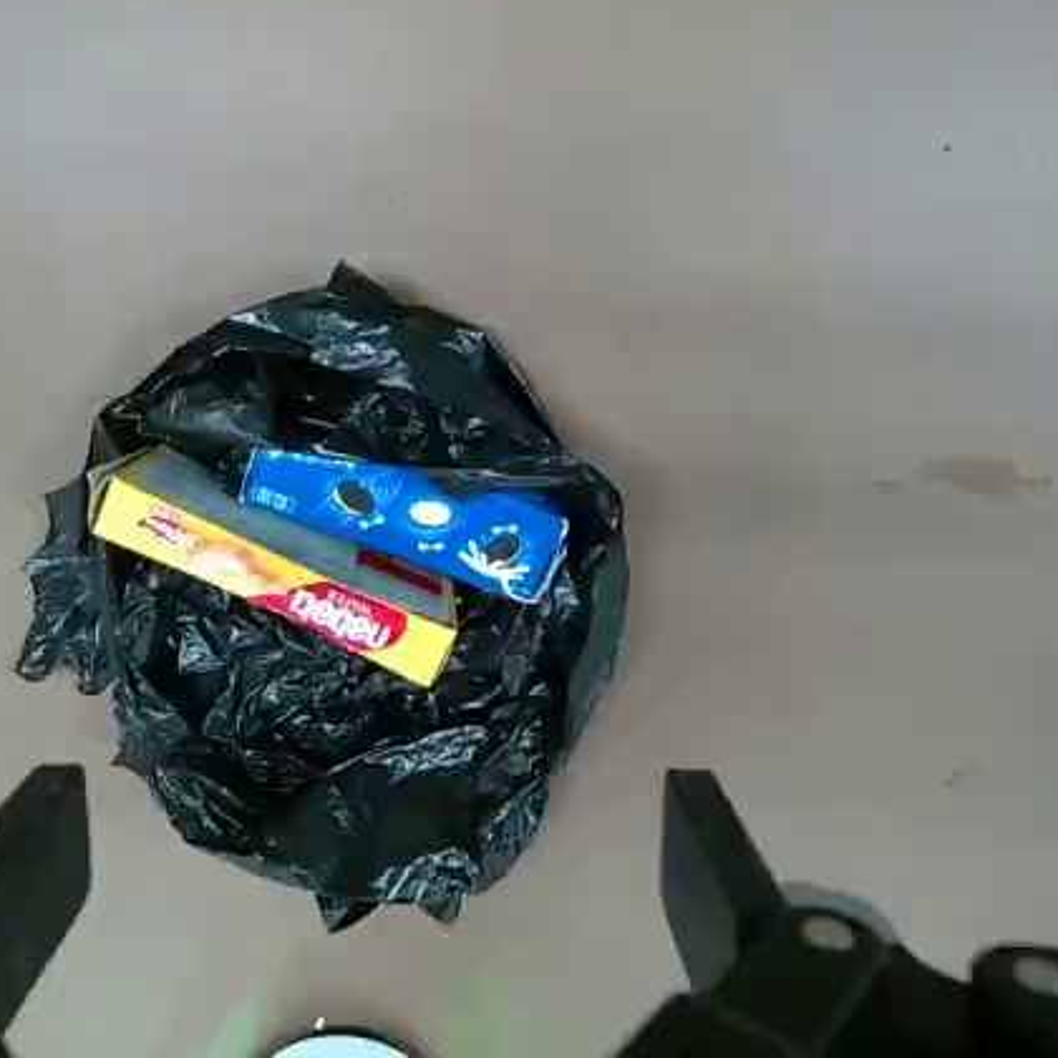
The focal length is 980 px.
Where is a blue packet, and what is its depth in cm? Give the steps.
Position in the image: (497, 540)
Opposite edges: (253, 456), (559, 558)
Span in the image = sqrt((559 - 253)^2 + (558 - 456)^2) = 323 px
Physical span ≈ 17.6 cm
Distance = focal length * physical span / span in the image = 980 * 17.6 / 323 = 53.4 cm
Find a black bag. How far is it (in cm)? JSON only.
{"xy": [364, 787], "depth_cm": 61.7}
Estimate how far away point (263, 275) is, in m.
0.562
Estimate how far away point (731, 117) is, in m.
0.532
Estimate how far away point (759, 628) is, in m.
0.614
